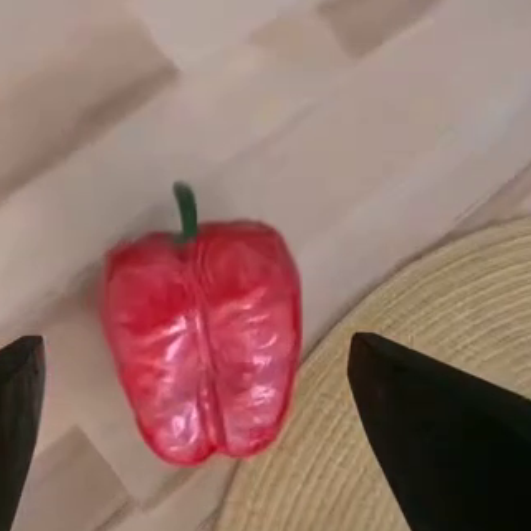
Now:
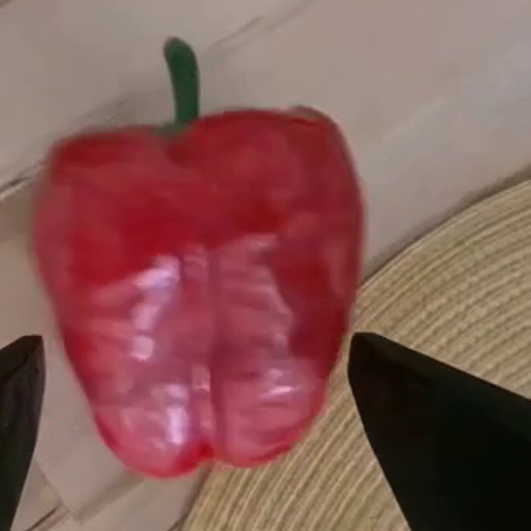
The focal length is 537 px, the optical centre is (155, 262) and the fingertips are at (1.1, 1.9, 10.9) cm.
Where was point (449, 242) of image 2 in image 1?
[394, 292]
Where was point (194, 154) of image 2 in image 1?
[192, 256]
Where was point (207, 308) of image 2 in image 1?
[206, 348]
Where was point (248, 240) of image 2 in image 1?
[228, 305]
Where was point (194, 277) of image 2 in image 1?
[196, 329]
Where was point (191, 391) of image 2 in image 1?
[200, 403]
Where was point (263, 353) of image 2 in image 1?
[244, 375]
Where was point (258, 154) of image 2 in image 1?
[230, 253]
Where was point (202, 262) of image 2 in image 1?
[200, 320]
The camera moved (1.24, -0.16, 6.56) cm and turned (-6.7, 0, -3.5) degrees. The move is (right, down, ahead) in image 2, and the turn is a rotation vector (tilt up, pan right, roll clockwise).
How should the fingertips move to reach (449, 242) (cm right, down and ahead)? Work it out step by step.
Match in image 1: (394, 292)
Lens distortion: small
Corrected for the turn = (394, 292) rotated by (6.7, 0, 3.5) degrees = (393, 244)
Shift in x = 393 - 449 = -56 px
Pixels from centre = 393 - 155 = 238 px
Depth = (focal length × move right - pixels from centre × move ahead) / shift = (537 × 1.24 - 238 × 6.56) / (-56) = (665.88 - 1561.28) / (-56) = -895.4 / (-56) = 16.0 cm
Right of the camera = (x - centre x) × depth / focal length = (449 - 155) × 16.0 / 537 = 8.8 cm
Down from the camera = (y - centre y) × depth / focal length = (242 - 262) × 16.0 / 537 = -0.6 cm
Offset = (right, down, depth) - fingertips = (8.8, -0.6, 16.0) - (1.1, 1.9, 10.9) = (7.7, -2.5, 5.1) cm
Between the fingers? no
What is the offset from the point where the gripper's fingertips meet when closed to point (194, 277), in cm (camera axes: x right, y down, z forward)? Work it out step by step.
Match in image 1: (196, 329)
Lens distortion: small
Corrected for the turn = (196, 329) rotated by (6.7, 0, 3.5) degrees = (193, 268)
Shift in y = 268 - 277 = -9 px, too small to triangulate
Estimated depth ≈ 10.2 cm
Right of the camera = (x - centre x) × depth / focal length = (194 - 155) × 10.2 / 537 = 0.7 cm
Down from the camera = (y - centre y) × depth / focal length = (277 - 262) × 10.2 / 537 = 0.3 cm
Offset = (right, down, depth) - fingertips = (0.7, 0.3, 10.2) - (1.1, 1.9, 10.9) = (-0.4, -1.6, -0.7) cm
Between the fingers? maybe
